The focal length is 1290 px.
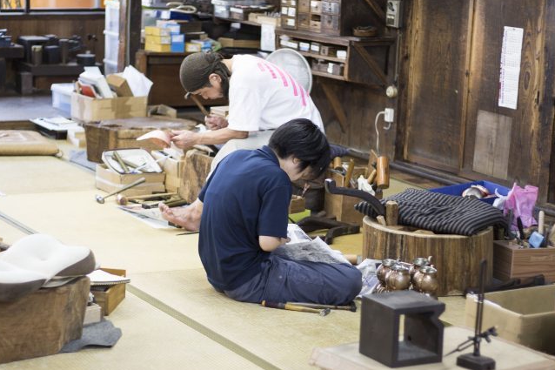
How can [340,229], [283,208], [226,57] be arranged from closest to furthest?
[283,208], [340,229], [226,57]

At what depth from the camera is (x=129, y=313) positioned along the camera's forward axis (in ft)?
20.7

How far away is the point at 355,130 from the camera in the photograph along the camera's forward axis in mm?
11101

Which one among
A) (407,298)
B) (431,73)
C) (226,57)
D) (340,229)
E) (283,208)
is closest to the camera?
(407,298)

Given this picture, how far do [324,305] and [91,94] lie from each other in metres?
5.08

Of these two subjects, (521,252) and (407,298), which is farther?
(521,252)

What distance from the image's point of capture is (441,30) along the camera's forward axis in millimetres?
9887

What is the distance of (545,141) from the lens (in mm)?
8850

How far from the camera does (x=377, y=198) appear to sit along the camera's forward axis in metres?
7.44

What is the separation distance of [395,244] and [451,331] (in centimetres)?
178

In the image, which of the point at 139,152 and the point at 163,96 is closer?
the point at 139,152

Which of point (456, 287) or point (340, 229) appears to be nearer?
point (456, 287)

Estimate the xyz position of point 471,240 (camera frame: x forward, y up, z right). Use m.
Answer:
(6.83, -0.29, 1.02)

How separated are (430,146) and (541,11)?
1722mm

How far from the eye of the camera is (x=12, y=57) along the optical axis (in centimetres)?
1387

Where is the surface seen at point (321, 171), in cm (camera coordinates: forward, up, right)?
(640, 7, 22)

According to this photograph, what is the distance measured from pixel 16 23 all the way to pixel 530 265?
28.7ft

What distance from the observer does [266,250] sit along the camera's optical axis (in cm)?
640

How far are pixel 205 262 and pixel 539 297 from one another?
1.69m

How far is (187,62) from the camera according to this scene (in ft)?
25.7

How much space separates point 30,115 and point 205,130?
3.24m

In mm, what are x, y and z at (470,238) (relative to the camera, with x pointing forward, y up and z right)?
(6821, -279, 1012)

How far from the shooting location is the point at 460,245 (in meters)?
6.84
